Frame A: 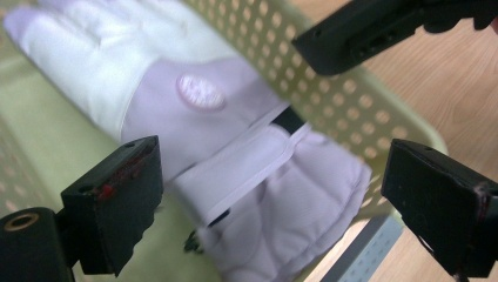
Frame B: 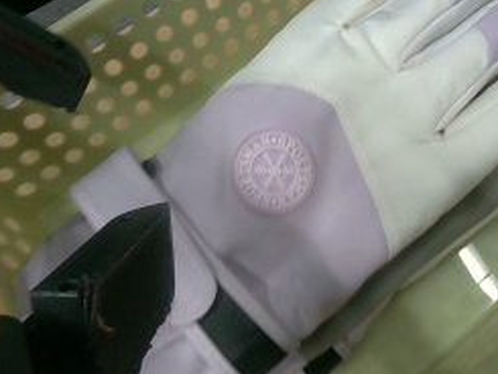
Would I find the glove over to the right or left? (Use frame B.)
right
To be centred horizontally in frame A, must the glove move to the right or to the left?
right
